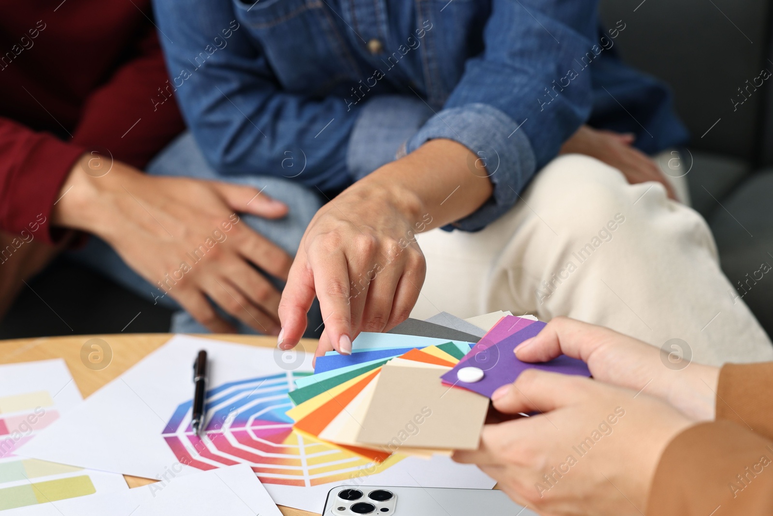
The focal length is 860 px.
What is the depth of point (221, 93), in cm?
98.1
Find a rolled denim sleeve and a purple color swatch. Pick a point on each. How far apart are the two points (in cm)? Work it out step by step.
Rolled denim sleeve: at (489, 150), depth ≈ 77.3 cm
Purple color swatch: at (508, 364), depth ≈ 59.7 cm
Gap in the image plane ≈ 17.0 cm
Depth gap = 77.3 - 59.7 = 17.6 cm
Straight-line distance = √(gap in the image plane² + depth gap²) = √(17.0² + 17.6²) = 24.5 cm
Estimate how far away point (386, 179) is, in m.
0.698
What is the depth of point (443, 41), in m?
0.915
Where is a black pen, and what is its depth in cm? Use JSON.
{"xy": [199, 392], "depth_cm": 73.7}
